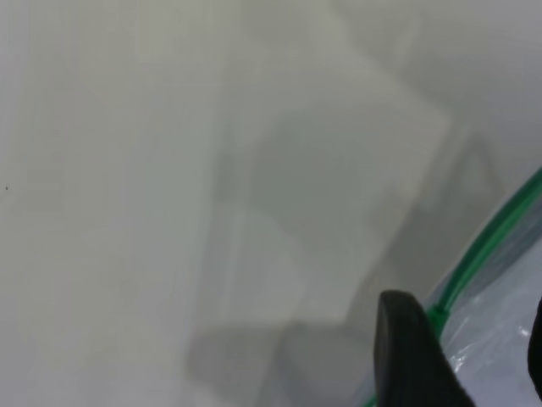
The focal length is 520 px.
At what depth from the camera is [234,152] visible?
282mm

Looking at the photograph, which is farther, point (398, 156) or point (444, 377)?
point (398, 156)

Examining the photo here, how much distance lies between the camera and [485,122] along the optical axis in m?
0.285

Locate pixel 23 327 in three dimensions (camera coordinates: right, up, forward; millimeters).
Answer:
(-124, -58, 257)

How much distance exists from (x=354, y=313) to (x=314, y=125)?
0.104 m

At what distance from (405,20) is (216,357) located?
0.700 ft

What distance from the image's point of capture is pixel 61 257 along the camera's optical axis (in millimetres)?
266

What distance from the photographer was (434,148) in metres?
0.282

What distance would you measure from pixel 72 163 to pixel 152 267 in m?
0.073

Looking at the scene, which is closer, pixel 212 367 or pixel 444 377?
pixel 444 377

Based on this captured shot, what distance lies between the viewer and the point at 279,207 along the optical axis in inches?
10.80

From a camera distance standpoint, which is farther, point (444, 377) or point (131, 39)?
point (131, 39)

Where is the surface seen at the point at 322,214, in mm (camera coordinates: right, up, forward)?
(24, -3, 273)

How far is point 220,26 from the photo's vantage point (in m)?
0.296

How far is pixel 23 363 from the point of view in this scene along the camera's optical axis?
253 millimetres

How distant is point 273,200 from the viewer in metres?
0.275

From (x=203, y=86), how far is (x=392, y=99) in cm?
10.5
